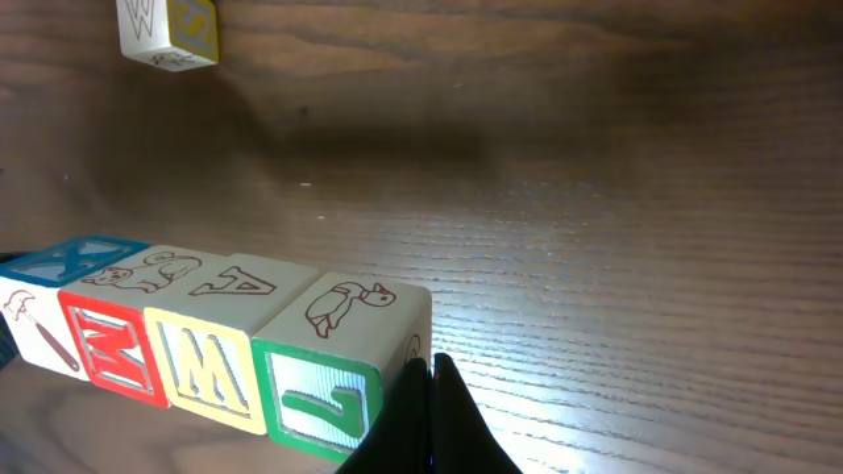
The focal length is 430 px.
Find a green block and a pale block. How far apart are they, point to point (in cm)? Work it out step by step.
Green block: at (320, 387), depth ≈ 8.5 cm
Pale block: at (203, 323), depth ≈ 9.2 cm
Gap in the image plane ≈ 2.9 cm
Depth gap = 9.2 − 8.5 = 0.7 cm
Total distance = √(gap in the image plane² + depth gap²) = √(2.9² + 0.7²) = 3.0 cm
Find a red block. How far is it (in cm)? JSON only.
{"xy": [107, 323], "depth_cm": 10.3}
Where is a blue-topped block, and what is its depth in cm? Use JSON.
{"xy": [54, 267], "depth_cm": 11.9}
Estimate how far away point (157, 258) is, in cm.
12.1
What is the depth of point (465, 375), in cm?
19.0
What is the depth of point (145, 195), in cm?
24.2
